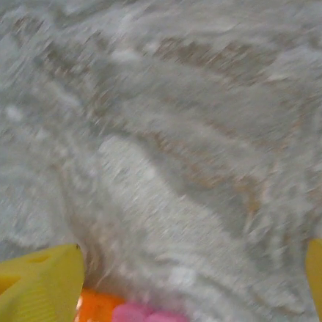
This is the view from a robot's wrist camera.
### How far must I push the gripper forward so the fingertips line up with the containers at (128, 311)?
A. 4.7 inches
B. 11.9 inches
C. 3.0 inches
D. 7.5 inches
C

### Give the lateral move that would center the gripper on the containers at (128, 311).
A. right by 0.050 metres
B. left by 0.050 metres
B

